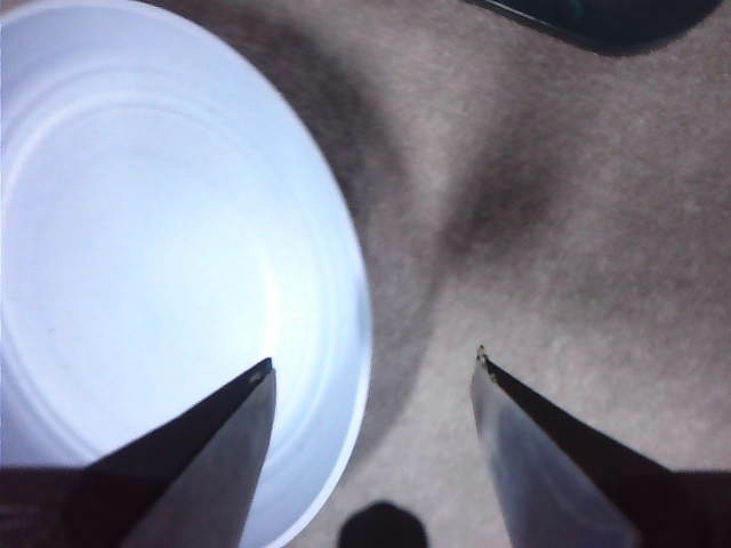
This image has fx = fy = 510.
From the jaws, how far left or right is the plate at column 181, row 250?
=> 7.2 centimetres left
tell me up or down in the wrist image to point at the plate
=> up
In gripper-forward terms, how far away is the plate from the tips?
=> 7.7 centimetres
